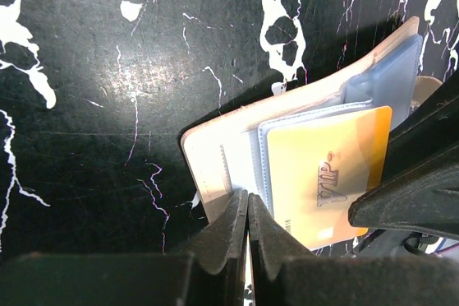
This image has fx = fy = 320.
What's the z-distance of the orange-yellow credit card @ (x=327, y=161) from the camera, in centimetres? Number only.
14.4
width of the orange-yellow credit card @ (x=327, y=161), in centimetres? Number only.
5.3
